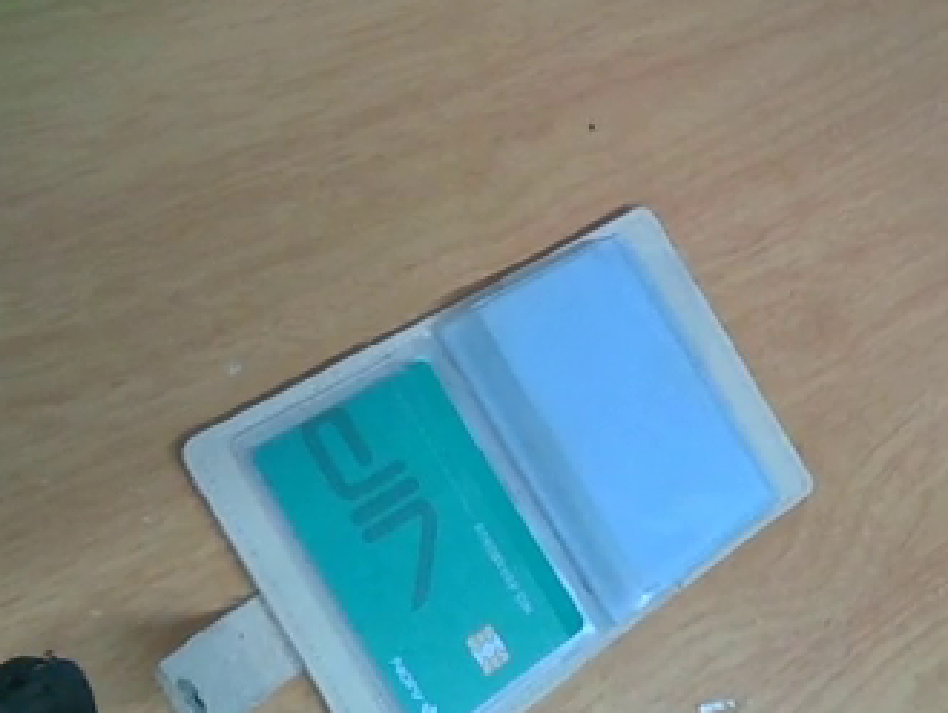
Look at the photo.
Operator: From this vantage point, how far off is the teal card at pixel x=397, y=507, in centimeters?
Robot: 29.3 cm
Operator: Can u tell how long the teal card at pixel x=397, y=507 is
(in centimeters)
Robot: 8.5 cm
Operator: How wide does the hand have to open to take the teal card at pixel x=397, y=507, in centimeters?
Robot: 5.2 cm
